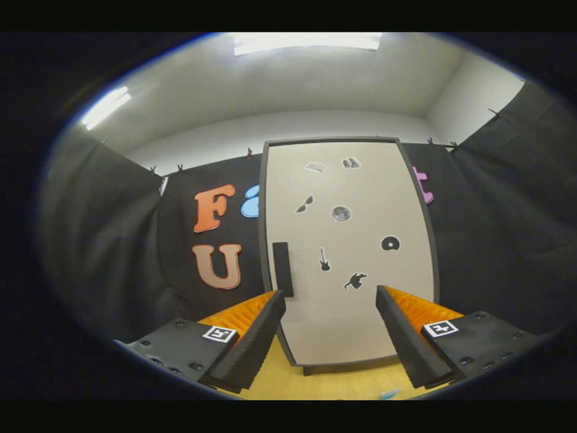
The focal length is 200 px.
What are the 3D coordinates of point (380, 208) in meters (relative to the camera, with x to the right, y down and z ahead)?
(0.206, -0.021, 0.412)

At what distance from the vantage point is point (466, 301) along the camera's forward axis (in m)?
0.650

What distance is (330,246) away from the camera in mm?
399

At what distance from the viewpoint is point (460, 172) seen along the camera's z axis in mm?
866

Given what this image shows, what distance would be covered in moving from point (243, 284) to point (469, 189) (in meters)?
1.460

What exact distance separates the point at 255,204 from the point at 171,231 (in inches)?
24.10

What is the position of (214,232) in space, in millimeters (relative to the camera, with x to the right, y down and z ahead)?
(-428, 98, 1069)

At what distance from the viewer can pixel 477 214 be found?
0.753 metres

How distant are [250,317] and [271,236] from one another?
0.320m

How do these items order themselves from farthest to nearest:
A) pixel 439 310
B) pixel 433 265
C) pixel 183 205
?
pixel 183 205
pixel 433 265
pixel 439 310

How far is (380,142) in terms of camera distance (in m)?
0.485

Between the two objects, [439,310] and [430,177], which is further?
[430,177]

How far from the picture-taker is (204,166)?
130.0 centimetres

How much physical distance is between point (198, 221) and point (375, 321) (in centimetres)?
109.1

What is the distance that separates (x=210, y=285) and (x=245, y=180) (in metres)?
0.725

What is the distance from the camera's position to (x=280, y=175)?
0.475m

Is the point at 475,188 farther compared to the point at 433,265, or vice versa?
the point at 475,188

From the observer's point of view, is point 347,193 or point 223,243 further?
point 223,243

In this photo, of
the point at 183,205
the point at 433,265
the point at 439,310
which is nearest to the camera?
the point at 439,310

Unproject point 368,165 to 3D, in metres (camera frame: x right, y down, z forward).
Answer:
(0.199, -0.152, 0.456)

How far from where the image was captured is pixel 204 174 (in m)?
1.267

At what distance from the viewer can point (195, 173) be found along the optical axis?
1288 mm

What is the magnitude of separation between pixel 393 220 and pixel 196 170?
4.422 ft
